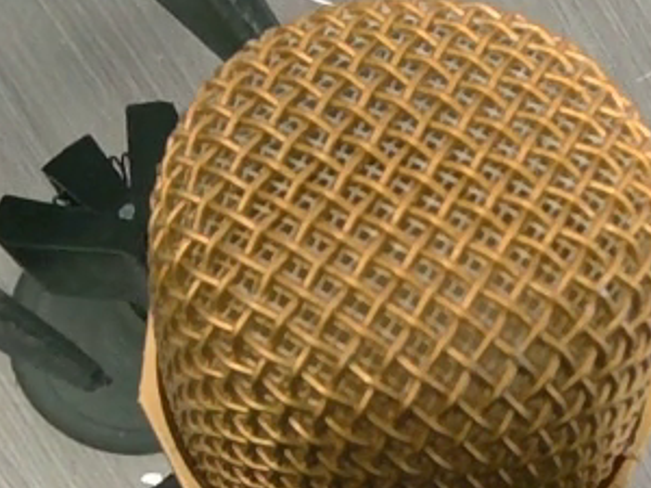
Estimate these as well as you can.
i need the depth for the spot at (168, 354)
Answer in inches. 3.4 inches
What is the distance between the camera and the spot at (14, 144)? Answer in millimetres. 429 millimetres
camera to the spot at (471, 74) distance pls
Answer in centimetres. 8.2 centimetres
